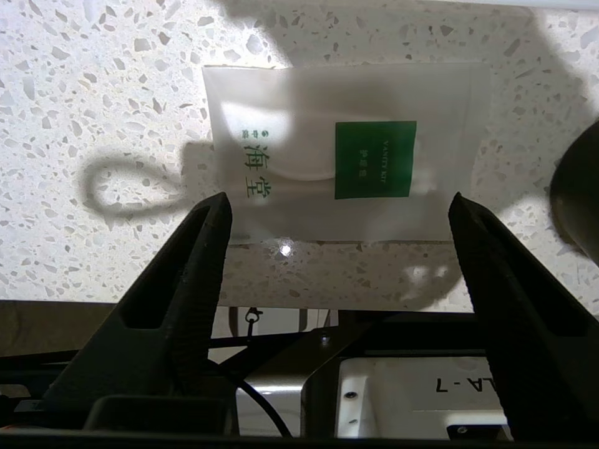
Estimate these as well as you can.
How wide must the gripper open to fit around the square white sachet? 2.6 in
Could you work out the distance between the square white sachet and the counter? 4.5 in
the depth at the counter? 5.8 in
